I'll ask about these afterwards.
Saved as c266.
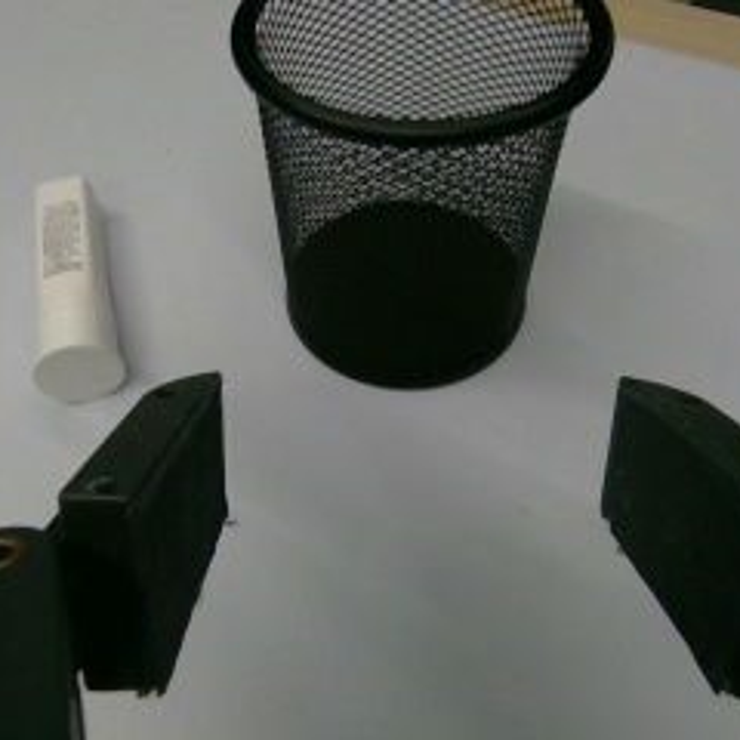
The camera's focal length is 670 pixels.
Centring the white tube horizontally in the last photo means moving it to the right.
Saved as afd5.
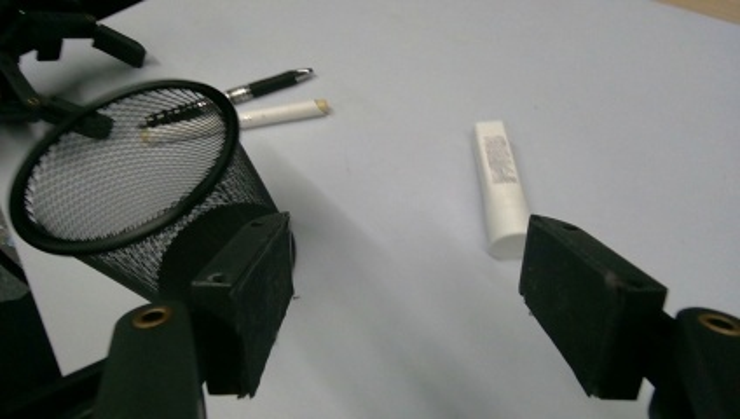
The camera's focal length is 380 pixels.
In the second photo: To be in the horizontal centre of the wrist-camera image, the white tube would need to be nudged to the left.
